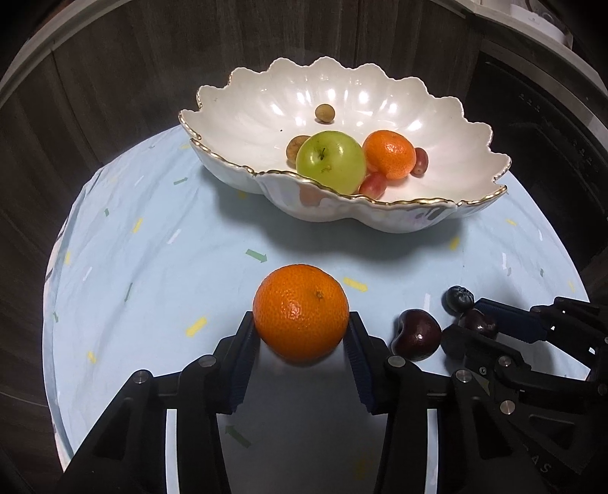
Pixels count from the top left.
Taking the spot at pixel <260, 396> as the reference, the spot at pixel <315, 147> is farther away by 3.1 cm.
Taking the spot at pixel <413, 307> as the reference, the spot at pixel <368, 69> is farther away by 9.5 cm.
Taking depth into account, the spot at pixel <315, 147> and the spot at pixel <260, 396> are 14.8 cm apart.
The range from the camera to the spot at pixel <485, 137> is 14.8 cm.
